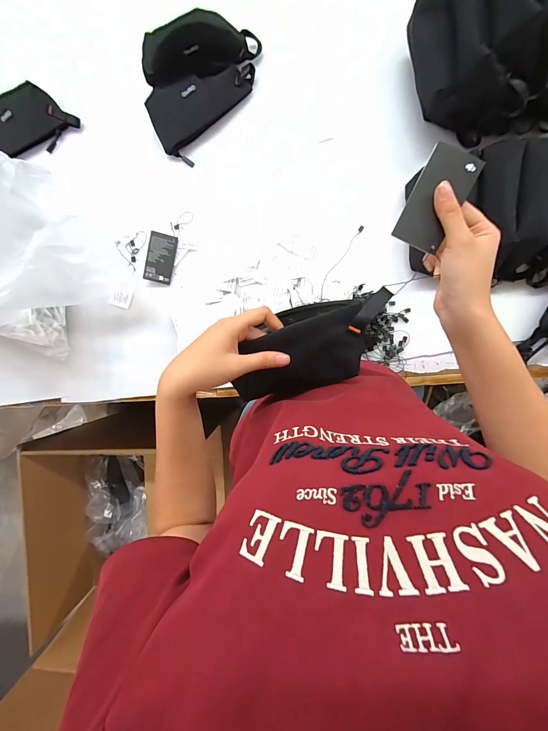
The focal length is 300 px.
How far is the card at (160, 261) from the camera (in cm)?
56.5
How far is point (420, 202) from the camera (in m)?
0.288
